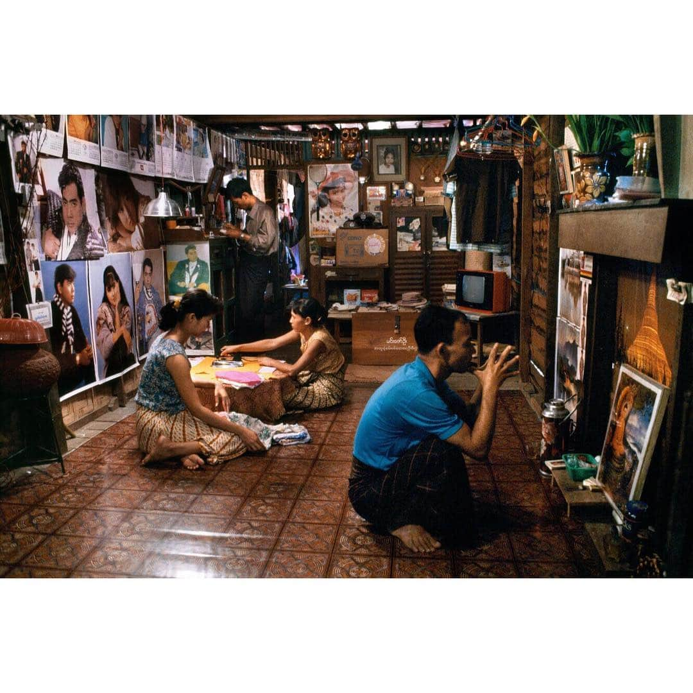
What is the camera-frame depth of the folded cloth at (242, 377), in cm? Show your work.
Edges: (215, 375), (263, 379)
Real size across the line of sight ≈ 36.8 cm
Size in the image = √((263 − 215)² + (379 − 375)²) = 48 px
Focal length ≈ 610 px
Distance = focal length × real size ÷ size in the image = 610 × 36.8 ÷ 48 = 467.7 cm
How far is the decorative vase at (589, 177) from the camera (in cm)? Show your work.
Edges: (591, 154), (591, 203)
Real size across the line of sight ≈ 26.3 cm
Size in the image = 203 − 154 = 49 px
Distance = focal length × real size ÷ size in the image = 610 × 26.3 ÷ 49 = 327.4 cm
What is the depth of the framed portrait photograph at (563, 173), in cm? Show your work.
Edges: (560, 146), (568, 194)
Real size across the line of sight ≈ 32.9 cm
Size in the image = √((568 − 560)² + (194 − 146)²) = 49 px
Distance = focal length × real size ÷ size in the image = 610 × 32.9 ÷ 49 = 409.6 cm
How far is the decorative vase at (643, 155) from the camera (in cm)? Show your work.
Edges: (644, 133), (644, 177)
Real size across the line of sight ≈ 18.9 cm
Size in the image = 177 − 133 = 44 px
Distance = focal length × real size ÷ size in the image = 610 × 18.9 ÷ 44 = 262.0 cm
